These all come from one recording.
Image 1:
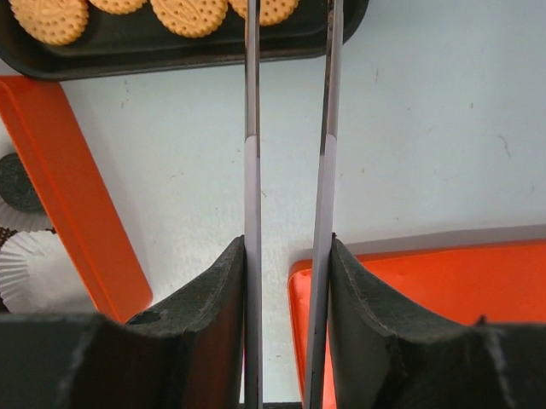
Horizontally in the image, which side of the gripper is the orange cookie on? left
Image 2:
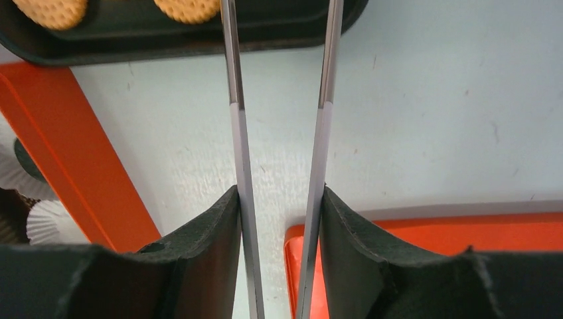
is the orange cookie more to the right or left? left
